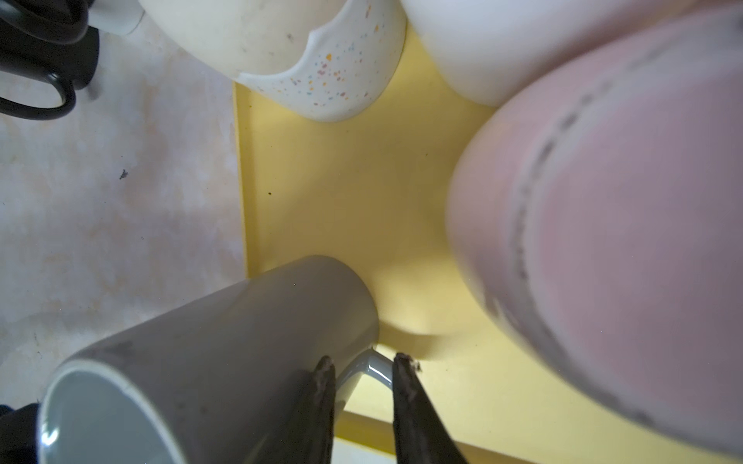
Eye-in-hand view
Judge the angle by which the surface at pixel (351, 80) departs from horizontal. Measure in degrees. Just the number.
90
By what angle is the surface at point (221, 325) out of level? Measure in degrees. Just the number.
88
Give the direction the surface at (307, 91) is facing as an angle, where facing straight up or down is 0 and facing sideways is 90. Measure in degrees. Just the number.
89
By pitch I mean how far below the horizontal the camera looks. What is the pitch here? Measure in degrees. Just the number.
70
